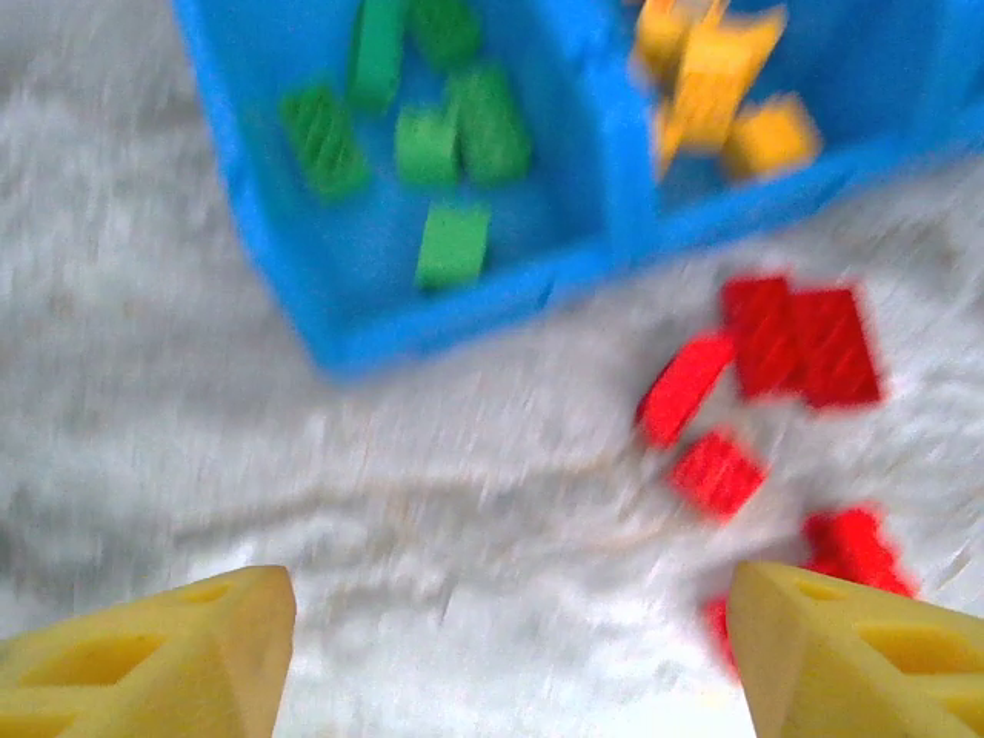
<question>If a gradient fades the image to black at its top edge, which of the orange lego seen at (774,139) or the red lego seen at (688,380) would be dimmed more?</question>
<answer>the orange lego</answer>
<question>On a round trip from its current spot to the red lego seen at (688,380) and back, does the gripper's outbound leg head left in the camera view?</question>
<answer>no</answer>
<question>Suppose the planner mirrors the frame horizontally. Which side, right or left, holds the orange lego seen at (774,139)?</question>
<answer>left</answer>
